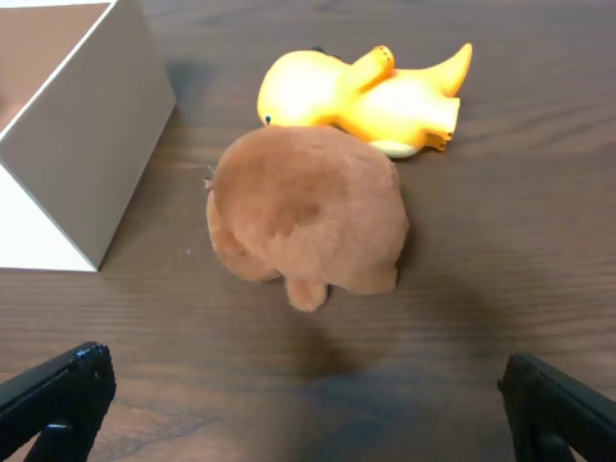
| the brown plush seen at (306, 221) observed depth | 19.0cm |
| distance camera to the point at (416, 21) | 43.4cm |
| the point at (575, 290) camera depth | 23.1cm |
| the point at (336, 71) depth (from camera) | 27.6cm |
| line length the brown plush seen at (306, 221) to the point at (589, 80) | 31.0cm |
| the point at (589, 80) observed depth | 34.8cm |
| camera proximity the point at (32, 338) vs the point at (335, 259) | the point at (335, 259) |
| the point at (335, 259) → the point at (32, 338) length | 18.4cm |
